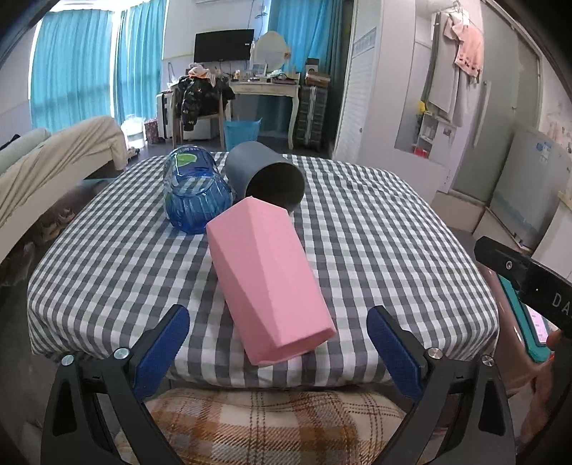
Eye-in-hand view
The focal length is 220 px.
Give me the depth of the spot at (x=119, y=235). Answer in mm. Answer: Approximately 203 mm
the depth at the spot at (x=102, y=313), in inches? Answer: Approximately 5.1 in
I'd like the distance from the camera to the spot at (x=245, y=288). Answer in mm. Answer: Approximately 114 mm
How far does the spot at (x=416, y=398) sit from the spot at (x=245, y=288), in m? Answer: Approximately 0.096 m
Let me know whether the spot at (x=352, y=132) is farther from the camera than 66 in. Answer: No
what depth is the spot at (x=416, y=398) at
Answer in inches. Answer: Approximately 2.0 in
